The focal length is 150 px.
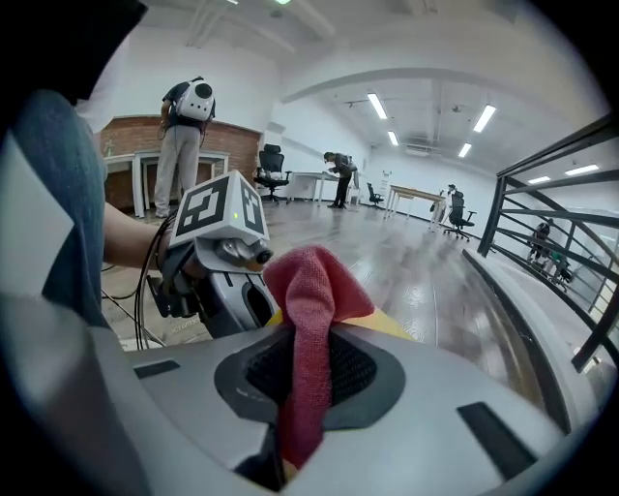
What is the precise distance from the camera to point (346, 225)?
5.434ft

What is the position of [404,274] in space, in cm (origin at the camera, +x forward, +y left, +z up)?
(68.0, -47.5, -13.3)

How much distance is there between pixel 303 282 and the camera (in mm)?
89

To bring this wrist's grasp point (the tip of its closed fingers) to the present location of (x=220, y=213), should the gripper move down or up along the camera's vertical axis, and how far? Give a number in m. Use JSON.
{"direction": "up", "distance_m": 0.080}

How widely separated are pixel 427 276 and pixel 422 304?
1.034 ft

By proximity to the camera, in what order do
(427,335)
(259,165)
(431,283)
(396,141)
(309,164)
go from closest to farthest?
(427,335) < (431,283) < (259,165) < (309,164) < (396,141)

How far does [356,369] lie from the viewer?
60 mm

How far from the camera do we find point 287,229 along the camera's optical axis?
1.184 metres

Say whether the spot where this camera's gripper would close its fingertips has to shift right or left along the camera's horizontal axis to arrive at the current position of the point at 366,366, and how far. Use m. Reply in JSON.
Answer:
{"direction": "right", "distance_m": 0.032}

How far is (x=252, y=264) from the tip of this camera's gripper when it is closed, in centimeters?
8.0

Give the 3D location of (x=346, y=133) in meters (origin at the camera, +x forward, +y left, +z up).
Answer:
(4.150, -1.144, 3.950)

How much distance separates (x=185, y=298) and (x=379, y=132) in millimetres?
6758

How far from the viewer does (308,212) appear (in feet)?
6.987

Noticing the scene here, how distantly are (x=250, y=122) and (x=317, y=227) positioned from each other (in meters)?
2.619

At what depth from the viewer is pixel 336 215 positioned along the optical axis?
7.229ft

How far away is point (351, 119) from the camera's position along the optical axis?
3964 mm

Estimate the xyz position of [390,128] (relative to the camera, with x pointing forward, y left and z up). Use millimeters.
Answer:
(3991, -2769, 4336)

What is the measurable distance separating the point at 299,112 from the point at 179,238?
416.5cm

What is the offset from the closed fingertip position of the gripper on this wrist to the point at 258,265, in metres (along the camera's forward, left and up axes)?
(0.052, 0.054, 0.034)

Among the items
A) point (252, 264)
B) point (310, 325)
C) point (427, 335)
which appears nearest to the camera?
point (310, 325)

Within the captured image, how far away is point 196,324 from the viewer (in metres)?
0.286

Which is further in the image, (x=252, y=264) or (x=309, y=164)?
(x=309, y=164)

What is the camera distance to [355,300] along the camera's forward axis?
9.7cm

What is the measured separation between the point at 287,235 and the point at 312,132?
371.8 cm

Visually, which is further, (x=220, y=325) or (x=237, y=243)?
(x=237, y=243)

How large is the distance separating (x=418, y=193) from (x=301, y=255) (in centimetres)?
352.5

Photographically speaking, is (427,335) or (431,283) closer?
(427,335)
